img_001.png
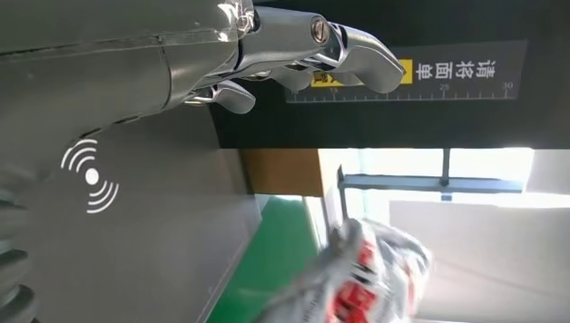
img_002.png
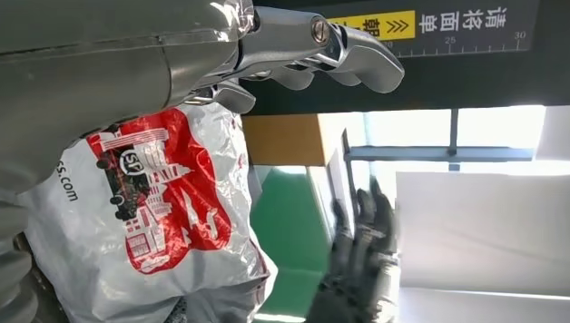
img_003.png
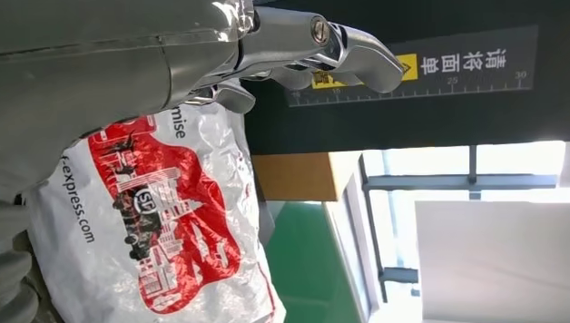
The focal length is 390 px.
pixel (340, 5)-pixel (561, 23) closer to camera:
pixel (561, 23)
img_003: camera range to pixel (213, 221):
267 millimetres
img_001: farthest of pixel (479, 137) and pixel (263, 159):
pixel (263, 159)
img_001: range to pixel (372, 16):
328 millimetres
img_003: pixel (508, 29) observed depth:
284 millimetres
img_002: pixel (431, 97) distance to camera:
344 millimetres
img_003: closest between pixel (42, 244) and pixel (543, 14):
pixel (42, 244)
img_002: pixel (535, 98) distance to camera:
310 millimetres
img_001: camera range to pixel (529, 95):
315 millimetres
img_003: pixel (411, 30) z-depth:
310 millimetres
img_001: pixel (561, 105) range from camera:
310 millimetres
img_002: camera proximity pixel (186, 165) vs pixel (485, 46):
pixel (186, 165)
